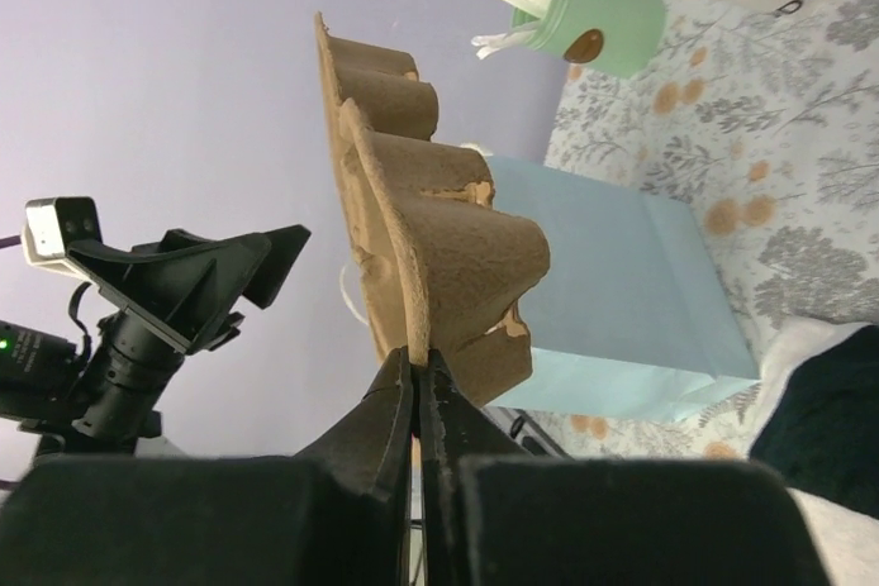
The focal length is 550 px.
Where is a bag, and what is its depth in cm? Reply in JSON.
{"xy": [642, 357], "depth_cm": 43.7}
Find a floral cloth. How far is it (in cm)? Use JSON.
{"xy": [780, 123], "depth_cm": 49.9}
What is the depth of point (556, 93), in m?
0.917
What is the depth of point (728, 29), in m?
0.571
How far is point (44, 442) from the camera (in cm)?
40.2
